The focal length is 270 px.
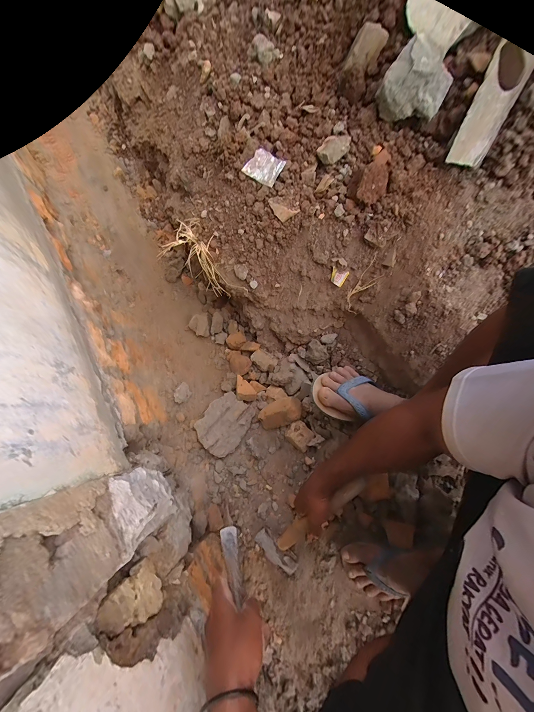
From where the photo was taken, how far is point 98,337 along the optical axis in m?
0.621

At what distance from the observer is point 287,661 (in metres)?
0.601

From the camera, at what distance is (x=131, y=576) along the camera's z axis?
408 millimetres

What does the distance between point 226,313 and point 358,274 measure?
37.7 cm

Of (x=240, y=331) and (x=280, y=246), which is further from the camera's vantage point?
(x=240, y=331)

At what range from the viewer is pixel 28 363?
384mm

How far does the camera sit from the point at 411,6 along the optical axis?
0.504 metres

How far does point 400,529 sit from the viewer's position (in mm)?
619

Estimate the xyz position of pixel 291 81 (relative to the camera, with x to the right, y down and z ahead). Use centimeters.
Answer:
(5.4, -60.1, 59.9)

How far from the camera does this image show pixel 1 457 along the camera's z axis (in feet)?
0.916

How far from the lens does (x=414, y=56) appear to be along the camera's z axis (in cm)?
46.8

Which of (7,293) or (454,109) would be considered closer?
(7,293)

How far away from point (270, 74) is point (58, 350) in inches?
28.26

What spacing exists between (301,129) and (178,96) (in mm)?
384

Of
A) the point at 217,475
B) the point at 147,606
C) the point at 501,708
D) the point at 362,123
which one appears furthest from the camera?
the point at 217,475

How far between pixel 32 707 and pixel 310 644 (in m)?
0.613

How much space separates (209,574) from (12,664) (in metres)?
0.451

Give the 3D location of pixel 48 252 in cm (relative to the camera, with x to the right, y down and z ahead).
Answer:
(-49.4, -23.5, 62.0)

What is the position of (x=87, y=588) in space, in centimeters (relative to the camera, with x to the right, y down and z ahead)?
(-15.8, 20.5, 24.1)

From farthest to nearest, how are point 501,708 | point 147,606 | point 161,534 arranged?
point 161,534, point 147,606, point 501,708

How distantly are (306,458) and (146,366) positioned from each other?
1.637ft

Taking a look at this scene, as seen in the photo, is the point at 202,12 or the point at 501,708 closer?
the point at 501,708

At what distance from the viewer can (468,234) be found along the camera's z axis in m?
0.520
